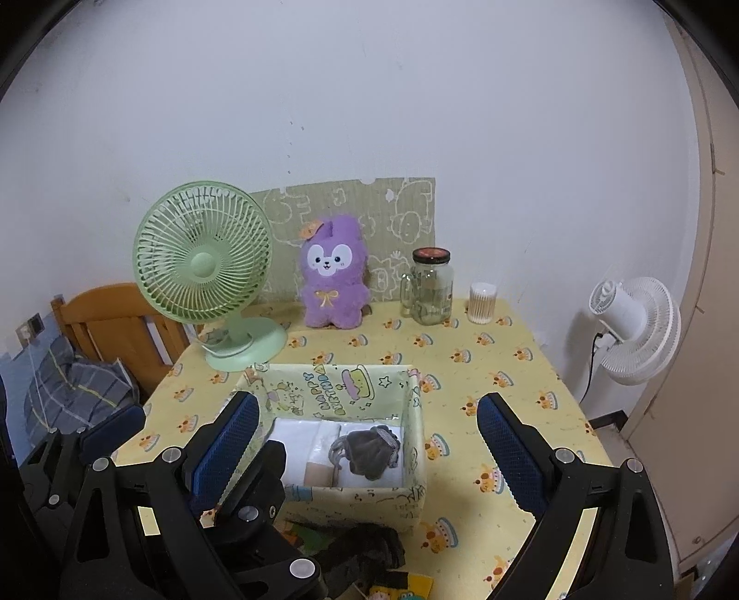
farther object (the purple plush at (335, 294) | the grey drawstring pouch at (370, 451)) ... purple plush
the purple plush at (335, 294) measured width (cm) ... 12.3
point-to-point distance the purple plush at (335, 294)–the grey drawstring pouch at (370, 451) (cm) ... 33.0
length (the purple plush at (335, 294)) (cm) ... 22.5
